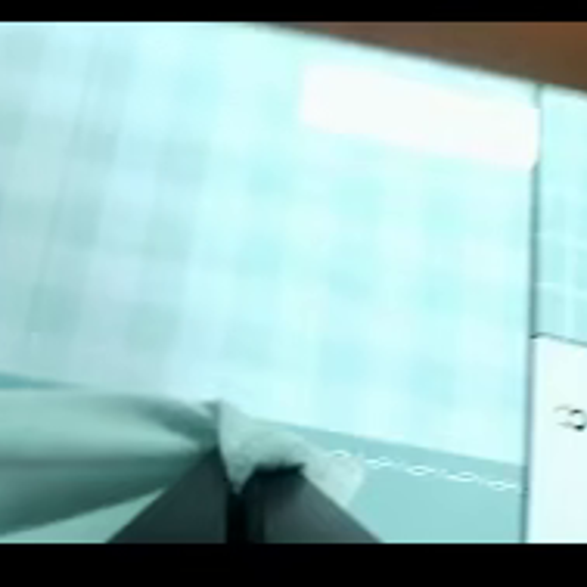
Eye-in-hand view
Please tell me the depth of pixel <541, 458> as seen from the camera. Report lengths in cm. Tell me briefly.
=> Seen from the camera, pixel <541, 458> lies at a depth of 61.9 cm.
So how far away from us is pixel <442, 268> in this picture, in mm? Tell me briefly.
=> From the viewpoint of this photo, pixel <442, 268> is 649 mm away.
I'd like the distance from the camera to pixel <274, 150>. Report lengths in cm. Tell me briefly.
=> From the viewpoint of this photo, pixel <274, 150> is 65.1 cm away.
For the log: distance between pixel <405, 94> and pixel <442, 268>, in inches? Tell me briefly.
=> The distance separating pixel <405, 94> and pixel <442, 268> is roughly 6.9 in.
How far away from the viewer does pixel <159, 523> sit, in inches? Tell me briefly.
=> The distance between the lens and pixel <159, 523> is 5.3 in.
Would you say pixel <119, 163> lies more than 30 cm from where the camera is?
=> Yep.
